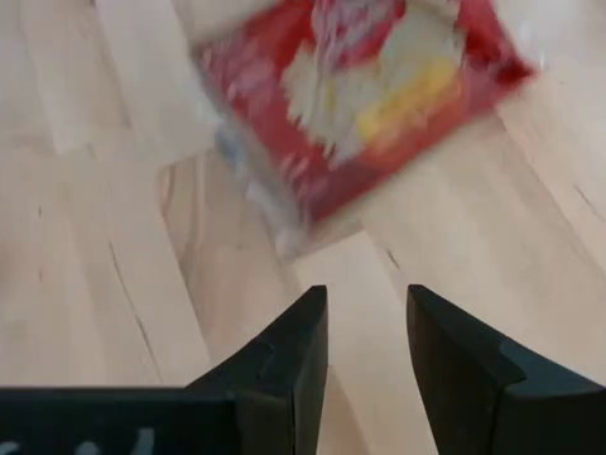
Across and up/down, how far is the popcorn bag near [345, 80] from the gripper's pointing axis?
0.004 metres to the left, 0.053 metres up
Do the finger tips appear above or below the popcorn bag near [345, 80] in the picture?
below
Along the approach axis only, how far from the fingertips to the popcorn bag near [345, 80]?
0.136 metres
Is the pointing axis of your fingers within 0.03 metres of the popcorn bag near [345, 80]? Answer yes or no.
no
